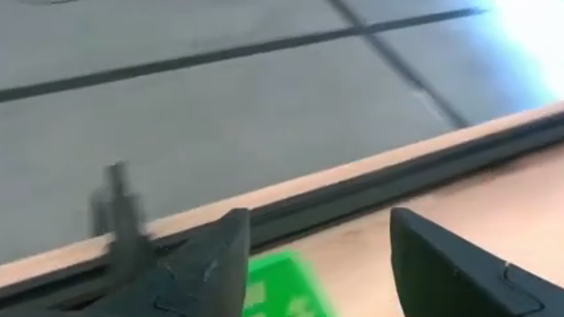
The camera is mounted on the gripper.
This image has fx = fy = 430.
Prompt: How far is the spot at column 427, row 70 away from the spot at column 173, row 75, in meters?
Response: 1.132 m

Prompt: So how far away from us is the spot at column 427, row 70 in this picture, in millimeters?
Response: 1946 mm

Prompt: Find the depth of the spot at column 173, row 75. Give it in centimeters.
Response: 179.6 cm

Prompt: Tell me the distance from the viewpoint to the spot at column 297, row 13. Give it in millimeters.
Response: 2227 mm

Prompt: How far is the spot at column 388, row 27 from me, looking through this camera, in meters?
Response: 2.211 m

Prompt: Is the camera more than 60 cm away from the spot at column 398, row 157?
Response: no

